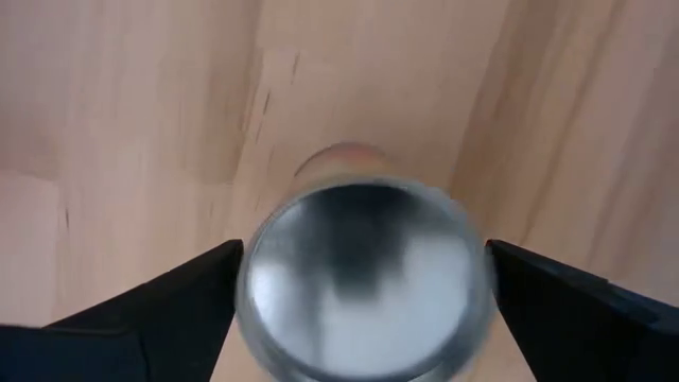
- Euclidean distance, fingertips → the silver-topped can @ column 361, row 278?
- roughly 2.3 centimetres
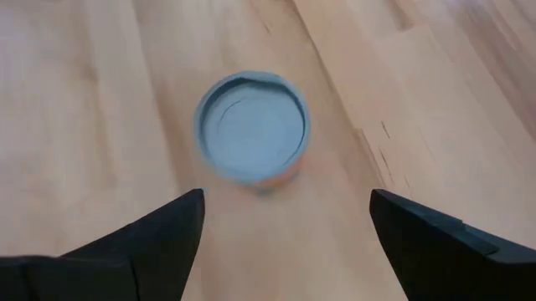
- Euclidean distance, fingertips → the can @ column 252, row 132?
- roughly 5.2 centimetres
